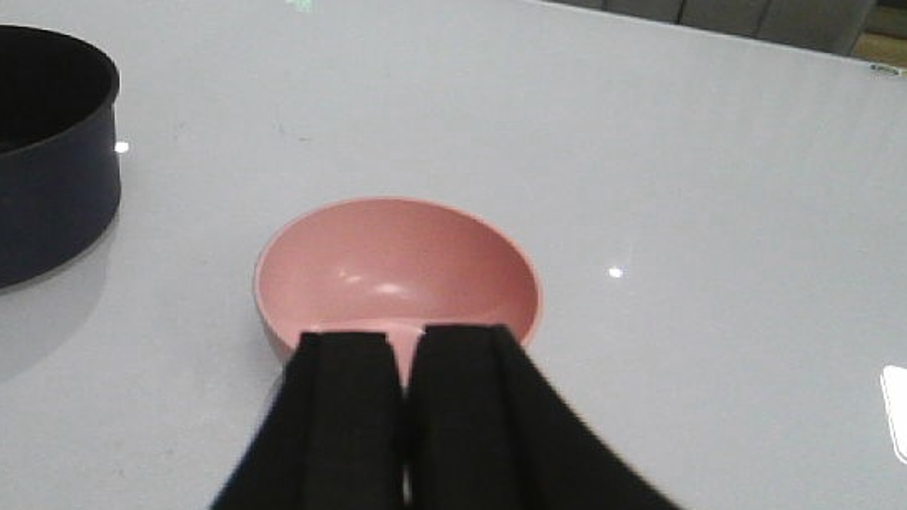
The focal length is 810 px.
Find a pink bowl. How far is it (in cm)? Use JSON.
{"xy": [381, 264], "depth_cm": 45.3}
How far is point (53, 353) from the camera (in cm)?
40.8
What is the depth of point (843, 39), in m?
1.104
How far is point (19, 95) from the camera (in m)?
0.540
